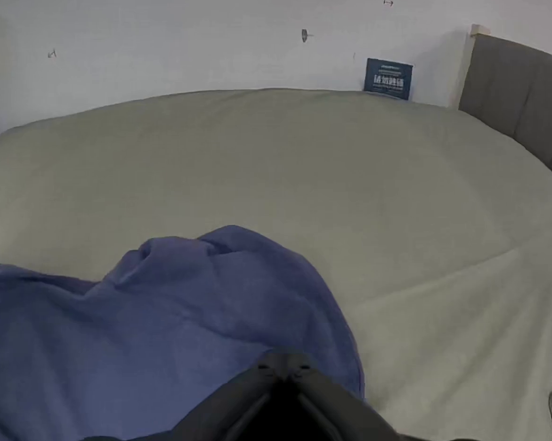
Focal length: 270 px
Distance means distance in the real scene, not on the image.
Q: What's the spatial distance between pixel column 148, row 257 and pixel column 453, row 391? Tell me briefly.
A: ~27.4 centimetres
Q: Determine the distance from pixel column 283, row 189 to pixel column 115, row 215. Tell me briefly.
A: Just about 22.3 centimetres.
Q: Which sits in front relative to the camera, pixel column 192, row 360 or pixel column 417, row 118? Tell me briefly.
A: Pixel column 192, row 360 is nearer the lens.
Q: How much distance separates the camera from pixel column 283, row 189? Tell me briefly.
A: Its depth is about 34.4 centimetres.
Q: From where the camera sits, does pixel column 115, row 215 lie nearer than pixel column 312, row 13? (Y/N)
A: Y
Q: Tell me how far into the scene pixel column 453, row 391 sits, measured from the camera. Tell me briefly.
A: Around 15.1 centimetres.
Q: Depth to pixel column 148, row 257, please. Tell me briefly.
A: About 20.7 centimetres from the camera.
